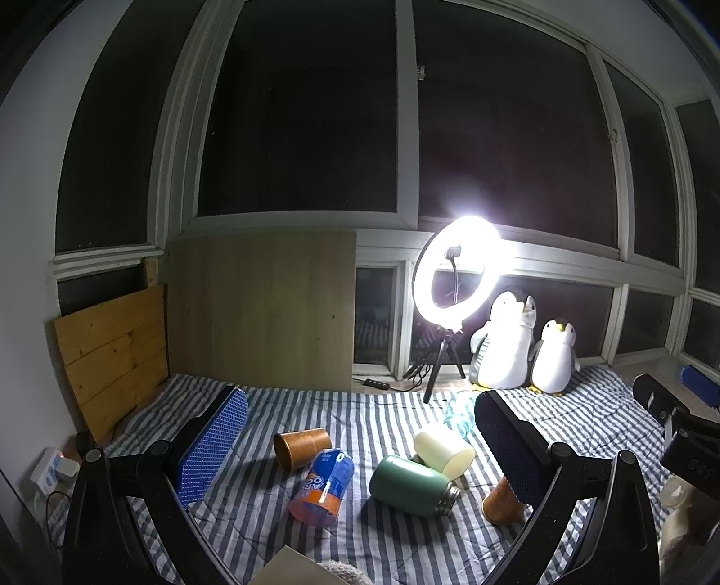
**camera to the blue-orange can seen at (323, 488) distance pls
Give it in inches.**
12.4

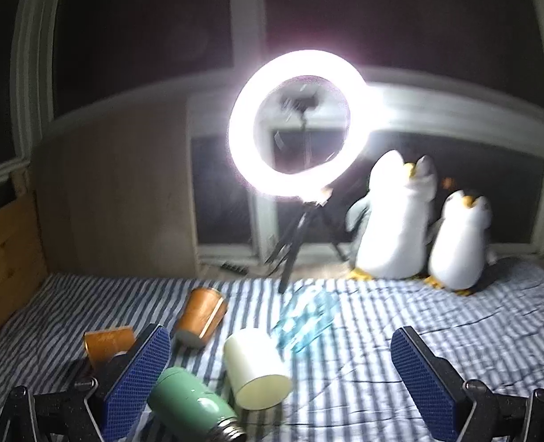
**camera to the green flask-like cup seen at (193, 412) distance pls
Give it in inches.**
9.3

